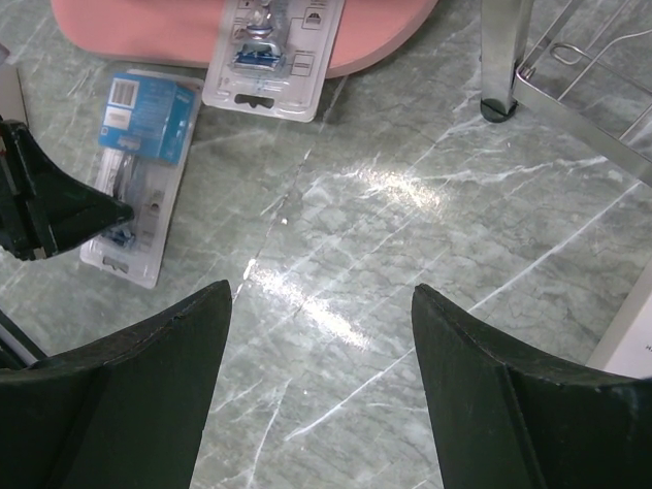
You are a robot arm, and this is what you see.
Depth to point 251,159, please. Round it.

about 14 inches

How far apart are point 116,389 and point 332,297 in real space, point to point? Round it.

about 10 inches

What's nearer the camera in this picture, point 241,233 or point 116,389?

point 116,389

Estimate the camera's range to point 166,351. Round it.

about 4 inches

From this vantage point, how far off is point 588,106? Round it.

about 10 inches

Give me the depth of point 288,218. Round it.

about 13 inches

